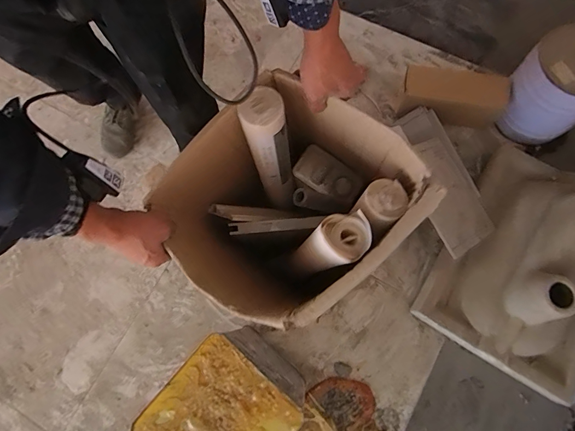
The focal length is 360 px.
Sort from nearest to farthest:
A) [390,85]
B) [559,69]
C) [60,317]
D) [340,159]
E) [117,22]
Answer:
[117,22]
[340,159]
[559,69]
[60,317]
[390,85]

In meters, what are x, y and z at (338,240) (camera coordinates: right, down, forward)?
(0.073, 0.036, 0.499)

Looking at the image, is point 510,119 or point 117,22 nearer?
point 117,22

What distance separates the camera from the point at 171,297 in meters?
1.01

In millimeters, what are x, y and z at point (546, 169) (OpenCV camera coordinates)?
(716, -126, 959)

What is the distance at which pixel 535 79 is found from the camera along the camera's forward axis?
2.863 ft

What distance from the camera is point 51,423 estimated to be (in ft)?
3.10

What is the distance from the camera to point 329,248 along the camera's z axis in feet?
1.62

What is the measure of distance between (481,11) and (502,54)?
0.19 meters

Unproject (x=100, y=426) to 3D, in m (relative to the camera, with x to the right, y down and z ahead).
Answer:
(-0.485, 0.551, 0.940)

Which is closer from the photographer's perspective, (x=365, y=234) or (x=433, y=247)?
(x=365, y=234)

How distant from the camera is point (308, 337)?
3.171 feet

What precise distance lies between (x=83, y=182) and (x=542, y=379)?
1.03 meters

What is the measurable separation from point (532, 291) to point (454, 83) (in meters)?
0.69

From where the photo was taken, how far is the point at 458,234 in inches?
34.19

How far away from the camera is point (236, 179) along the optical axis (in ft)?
2.36

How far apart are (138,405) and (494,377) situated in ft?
3.07

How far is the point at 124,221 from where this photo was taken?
17.89 inches

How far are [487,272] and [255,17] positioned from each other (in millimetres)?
1082

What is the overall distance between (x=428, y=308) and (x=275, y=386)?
0.49 meters

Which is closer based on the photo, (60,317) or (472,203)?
(472,203)

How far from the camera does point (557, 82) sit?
84.3 centimetres

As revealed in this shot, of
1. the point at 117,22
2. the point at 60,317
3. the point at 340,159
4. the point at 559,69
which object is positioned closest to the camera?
the point at 117,22
